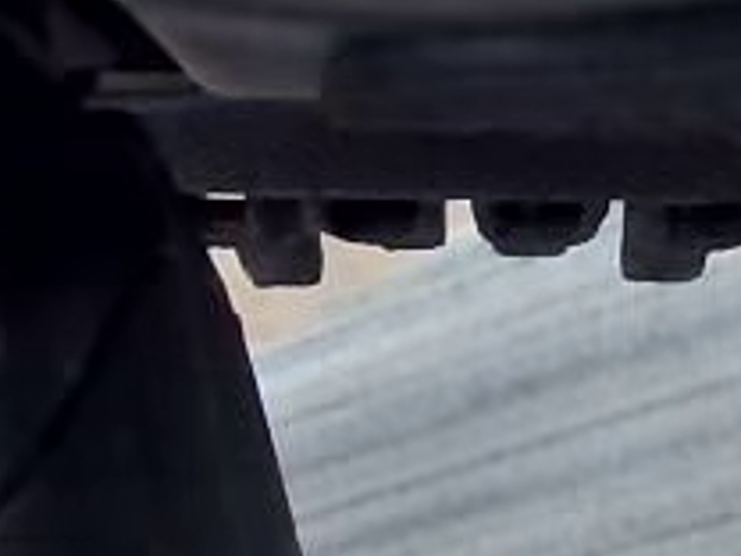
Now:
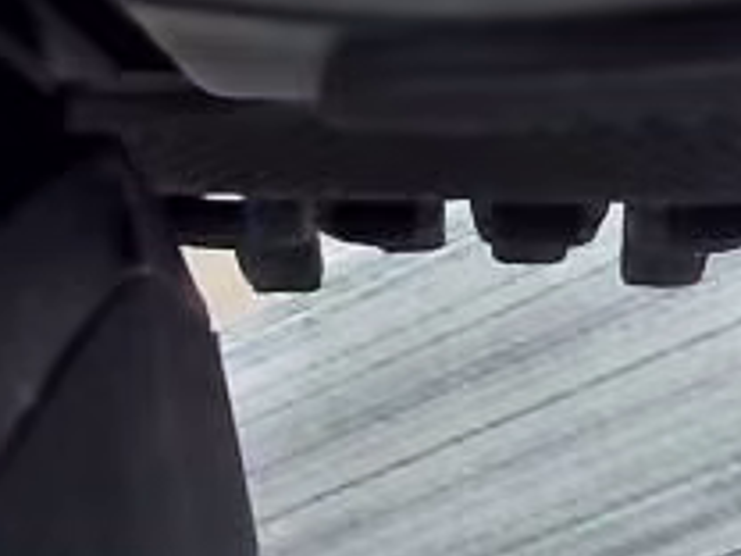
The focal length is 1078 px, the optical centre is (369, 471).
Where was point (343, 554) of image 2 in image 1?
[483, 528]
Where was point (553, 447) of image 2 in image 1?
[716, 436]
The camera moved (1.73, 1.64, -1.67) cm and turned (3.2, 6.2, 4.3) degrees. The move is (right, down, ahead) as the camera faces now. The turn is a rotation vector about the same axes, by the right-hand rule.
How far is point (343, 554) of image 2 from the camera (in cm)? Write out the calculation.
In image 1: (483, 528)
Lens distortion: small
Corrected for the turn = (483, 528) rotated by (-3.2, -6.2, -4.3) degrees = (372, 584)
Disparity in y = 584 - 554 = 30 px
Pixels from centre = 584 - 471 = 113 px
Depth = (focal length * move down - pixels from centre * move ahead) / disparity = (1078 * 1.64 - 113 * (-1.67)) / 30 = (1767.92 - (-188.71)) / 30 = 1956.63 / 30 = 65.2 cm
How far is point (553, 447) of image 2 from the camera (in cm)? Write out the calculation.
In image 1: (716, 436)
Lens distortion: small
Corrected for the turn = (716, 436) rotated by (-3.2, -6.2, -4.3) degrees = (590, 475)
Disparity in x = 590 - 553 = 37 px
Pixels from centre = 590 - 369 = 221 px
Depth = (focal length * move right - pixels from centre * move ahead) / disparity = (1078 * 1.73 - 221 * (-1.67)) / 37 = (1864.94 - (-369.07)) / 37 = 2234.01 / 37 = 60.4 cm
